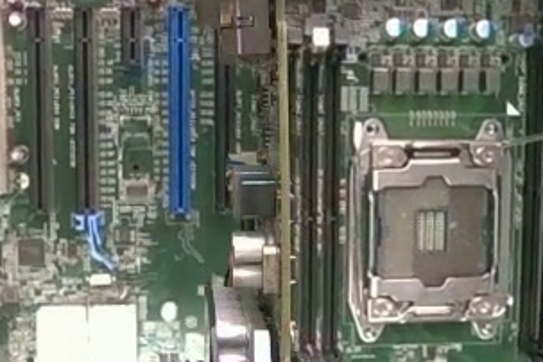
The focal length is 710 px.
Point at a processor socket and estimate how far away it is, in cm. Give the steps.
Location: (429, 212)
Endpoints: (429, 140), (429, 323)
Apparent span = 323 − 140 = 183 px
Real span ≈ 8.4 cm
Depth = focal length × real span / apparent span = 710 × 8.4 / 183 = 32.6 cm
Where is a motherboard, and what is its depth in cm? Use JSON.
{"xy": [90, 128], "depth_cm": 31.1}
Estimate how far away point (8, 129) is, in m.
0.312
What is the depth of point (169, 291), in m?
0.322
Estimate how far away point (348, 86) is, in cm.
32.0
